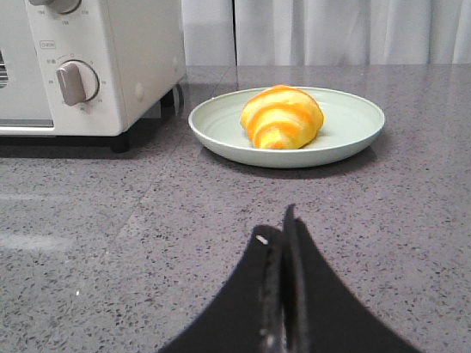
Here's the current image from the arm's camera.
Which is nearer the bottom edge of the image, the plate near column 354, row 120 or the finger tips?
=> The finger tips.
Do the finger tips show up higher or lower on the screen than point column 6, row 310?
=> Higher.
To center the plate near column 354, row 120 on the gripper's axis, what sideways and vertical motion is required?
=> Right by 3.3 inches, down by 2.8 inches.
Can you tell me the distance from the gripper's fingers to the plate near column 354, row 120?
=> Approx. 14.2 inches.
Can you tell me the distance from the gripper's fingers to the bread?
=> Approx. 10.9 inches.
